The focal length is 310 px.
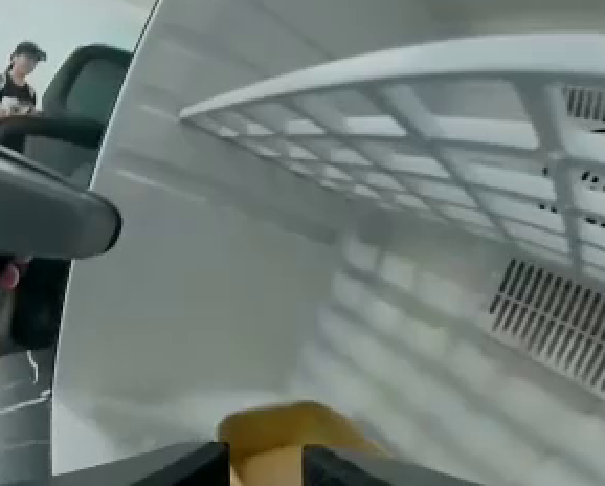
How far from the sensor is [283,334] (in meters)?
0.27

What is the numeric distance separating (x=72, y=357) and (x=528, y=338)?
0.949 ft

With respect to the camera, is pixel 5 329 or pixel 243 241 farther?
pixel 5 329

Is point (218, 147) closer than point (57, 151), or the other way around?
point (218, 147)

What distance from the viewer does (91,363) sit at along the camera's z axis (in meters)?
0.18

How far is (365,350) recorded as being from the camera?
0.804 ft

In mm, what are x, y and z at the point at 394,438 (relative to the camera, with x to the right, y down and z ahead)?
(71, 139, 201)

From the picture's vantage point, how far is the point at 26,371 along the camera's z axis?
0.27m

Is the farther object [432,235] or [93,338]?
[432,235]

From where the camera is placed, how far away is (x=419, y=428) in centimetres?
19.1

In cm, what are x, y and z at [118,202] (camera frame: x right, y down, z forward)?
(-10.9, -2.7, 17.2)

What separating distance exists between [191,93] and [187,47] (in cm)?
2.8

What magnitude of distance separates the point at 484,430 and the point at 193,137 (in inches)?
9.92

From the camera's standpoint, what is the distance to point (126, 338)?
0.629 feet

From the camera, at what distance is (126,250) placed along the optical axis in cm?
18.1

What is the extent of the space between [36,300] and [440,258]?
916 mm

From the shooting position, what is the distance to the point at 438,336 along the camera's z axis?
20.4cm
